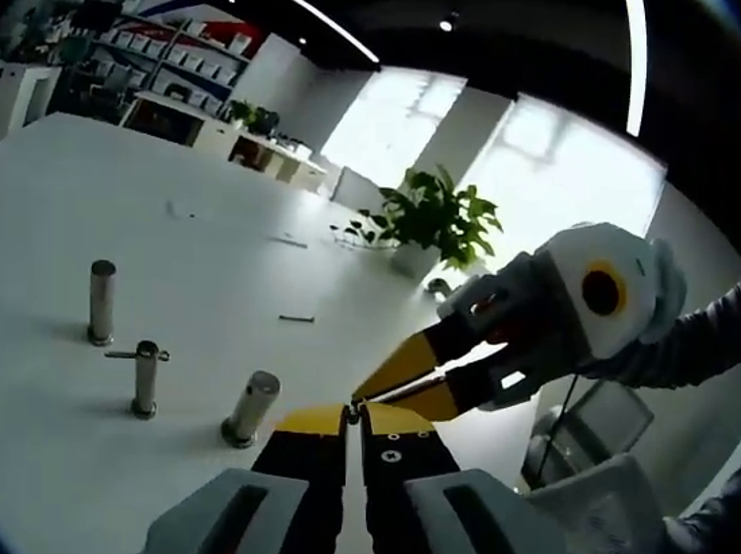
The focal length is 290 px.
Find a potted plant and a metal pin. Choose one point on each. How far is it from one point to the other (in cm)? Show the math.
Potted plant: pixel (435, 224), depth ~ 80.5 cm
Metal pin: pixel (262, 392), depth ~ 14.8 cm
Gap in the image plane ~ 37.9 cm
Depth gap = 80.5 - 14.8 = 65.7 cm
Total distance = sqrt(gap in the image plane**2 + depth gap**2) = sqrt(37.9**2 + 65.7**2) = 75.8 cm
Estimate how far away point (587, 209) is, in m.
1.77
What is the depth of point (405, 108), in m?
3.18
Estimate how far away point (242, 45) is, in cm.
323.9
